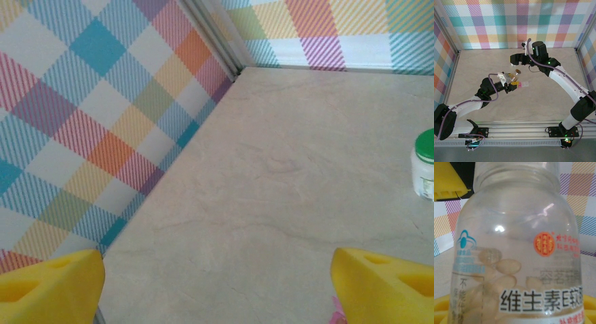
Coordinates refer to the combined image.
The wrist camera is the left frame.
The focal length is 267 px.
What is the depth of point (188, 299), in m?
0.467
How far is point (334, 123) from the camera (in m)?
0.492
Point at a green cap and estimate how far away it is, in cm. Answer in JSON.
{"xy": [426, 144], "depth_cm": 28.7}
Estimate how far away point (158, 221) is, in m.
0.615
